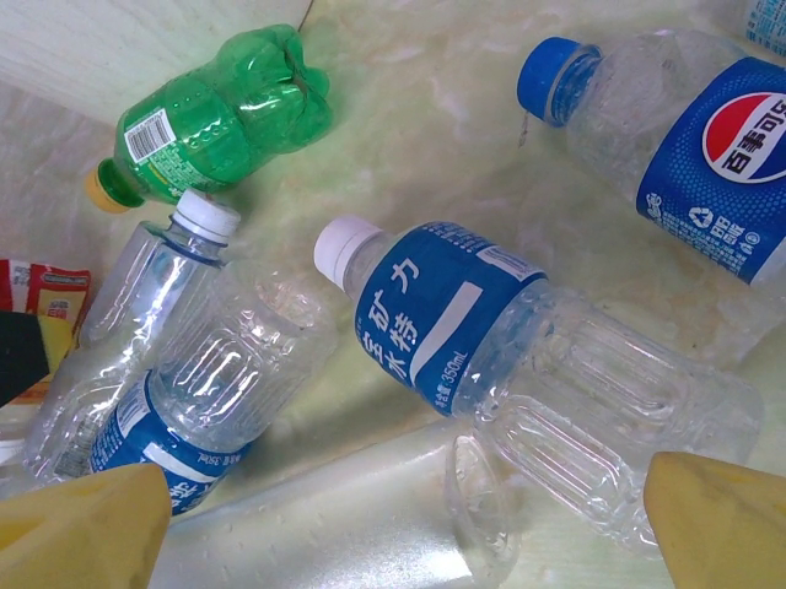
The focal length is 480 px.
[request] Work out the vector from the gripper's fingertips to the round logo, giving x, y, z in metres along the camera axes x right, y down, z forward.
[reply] 0.093, -0.077, 0.036
